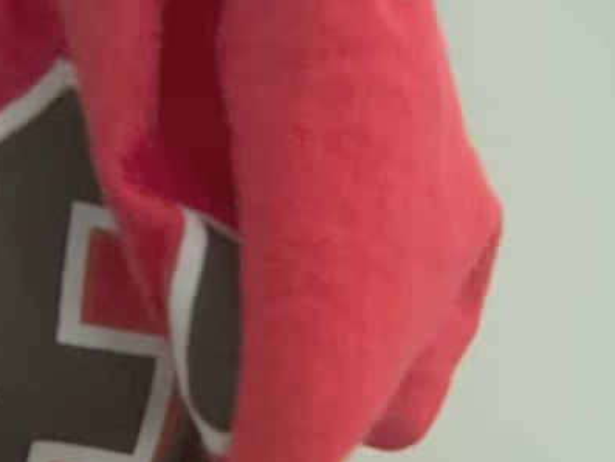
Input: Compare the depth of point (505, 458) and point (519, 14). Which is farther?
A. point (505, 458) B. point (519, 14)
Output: A
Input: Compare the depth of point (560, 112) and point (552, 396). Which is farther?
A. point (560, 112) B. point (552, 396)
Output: B
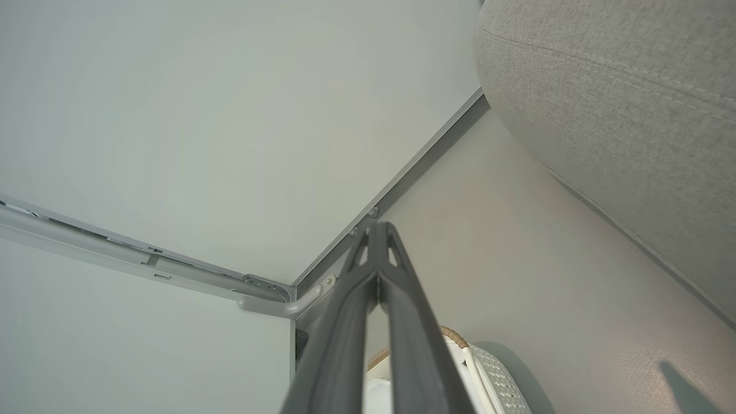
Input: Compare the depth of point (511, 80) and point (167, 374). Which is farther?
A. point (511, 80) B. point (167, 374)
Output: B
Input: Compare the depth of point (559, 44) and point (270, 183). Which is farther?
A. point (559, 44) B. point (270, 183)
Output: B
